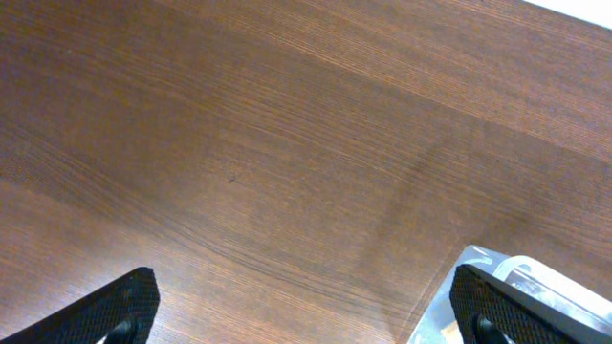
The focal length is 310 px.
> how far between the surface at (186, 122) and the surface at (378, 310)
Use centimetres. Reply in plain English.
As the crow flies, the surface at (186, 122) to the surface at (378, 310) is 32.8 cm.
> Depth reading at the surface at (112, 134) (centimetres)? Reply in plain English.
The camera is separated from the surface at (112, 134) by 38.9 cm.
> Can you tell how far the surface at (71, 138) is from the camera (centimetres)? Reply in plain English.
Measured from the camera, the surface at (71, 138) is 39.2 cm away.
> Distance between the surface at (112, 134) and the surface at (47, 99) please
Use centimetres. Reply in plain English.
As the crow flies, the surface at (112, 134) to the surface at (47, 99) is 9.8 cm.
> Tell me the distance between the camera and the surface at (551, 48). Use centimetres. Reply in plain English.
In camera coordinates, the surface at (551, 48) has a depth of 36.7 cm.
> Say how far the surface at (551, 48) is from the surface at (373, 139). Use centimetres. Reply in plain English.
From the surface at (551, 48) to the surface at (373, 139) it is 23.8 cm.
